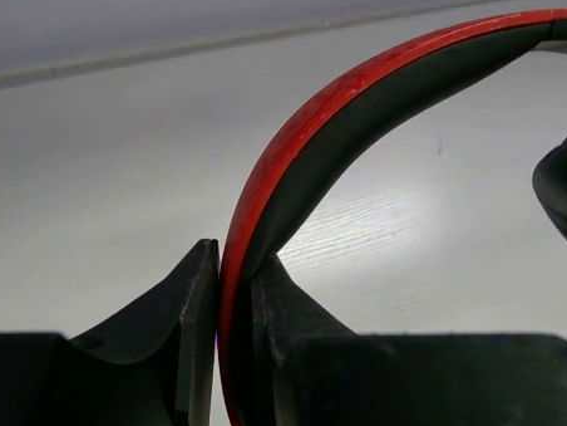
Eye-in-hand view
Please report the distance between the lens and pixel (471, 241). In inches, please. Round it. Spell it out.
twenty-three inches
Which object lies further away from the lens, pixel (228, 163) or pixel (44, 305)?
pixel (228, 163)
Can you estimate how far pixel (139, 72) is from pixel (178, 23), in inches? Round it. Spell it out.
three inches
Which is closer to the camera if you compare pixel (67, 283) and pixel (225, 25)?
pixel (67, 283)
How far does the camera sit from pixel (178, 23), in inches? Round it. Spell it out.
twenty-two inches
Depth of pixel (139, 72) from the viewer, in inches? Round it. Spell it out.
twenty-three inches
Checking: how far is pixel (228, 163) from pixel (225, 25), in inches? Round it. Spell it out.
seven inches
